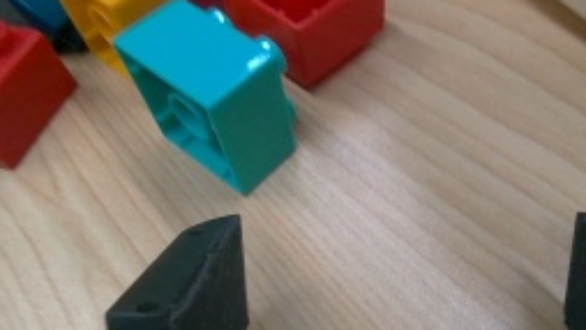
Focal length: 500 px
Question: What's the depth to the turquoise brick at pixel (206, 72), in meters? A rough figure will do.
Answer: ~0.10 meters

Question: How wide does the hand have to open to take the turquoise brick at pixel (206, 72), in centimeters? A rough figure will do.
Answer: ~4 centimeters

